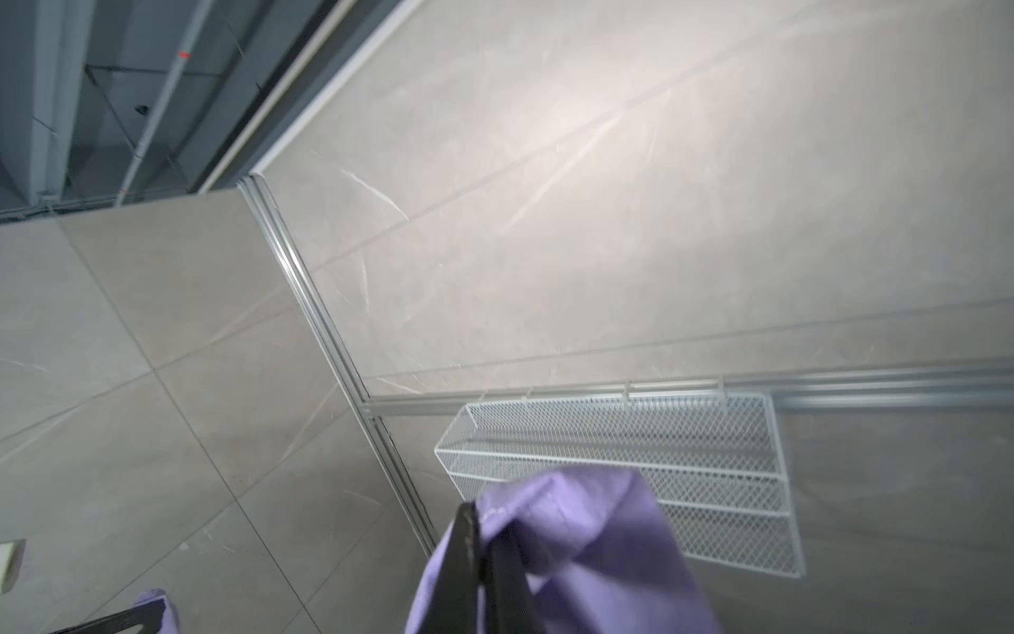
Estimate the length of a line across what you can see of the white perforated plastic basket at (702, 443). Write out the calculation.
Physical size ≈ 43.4 cm
Opposite edges: (454, 419), (789, 488)
Apparent size = √((789 − 454)² + (488 − 419)²) = 342 px
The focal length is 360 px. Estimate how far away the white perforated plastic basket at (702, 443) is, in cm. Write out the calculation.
Depth = focal length × physical size / apparent size = 360 × 43.4 / 342 = 45.7 cm
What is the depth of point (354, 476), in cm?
81.7
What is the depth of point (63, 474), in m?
0.486
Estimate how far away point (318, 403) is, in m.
0.773
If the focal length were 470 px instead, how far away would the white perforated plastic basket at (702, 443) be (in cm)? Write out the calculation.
Depth = focal length × physical size / apparent size = 470 × 43.4 / 342 = 59.6 cm
